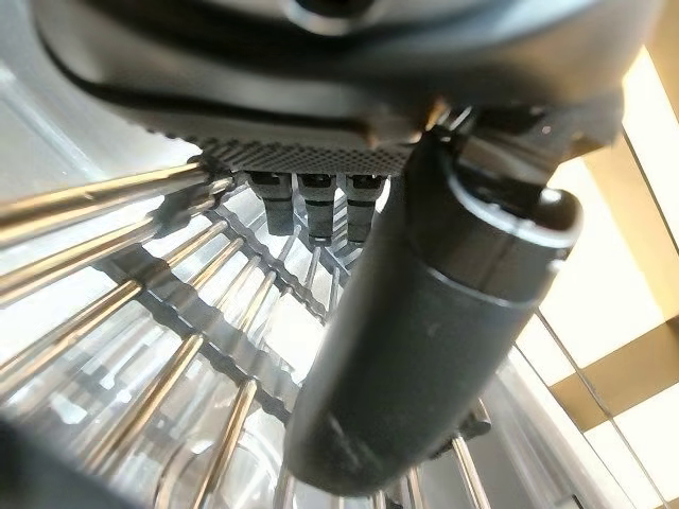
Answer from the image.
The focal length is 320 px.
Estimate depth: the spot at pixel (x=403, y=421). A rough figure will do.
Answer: I'd estimate 7 cm.
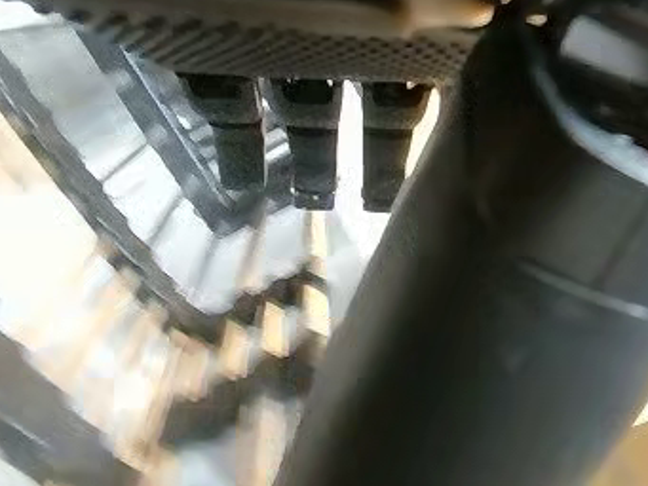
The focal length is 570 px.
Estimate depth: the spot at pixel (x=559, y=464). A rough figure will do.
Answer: I'd estimate 6 cm.
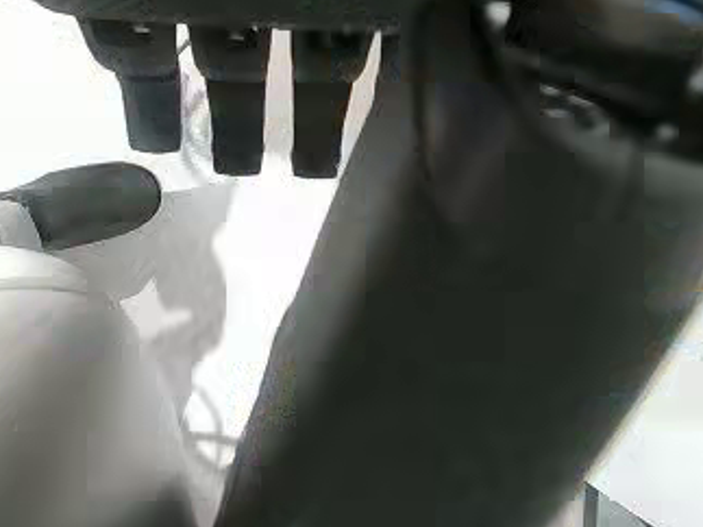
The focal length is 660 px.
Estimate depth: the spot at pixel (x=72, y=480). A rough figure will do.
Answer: I'd estimate 10 cm.
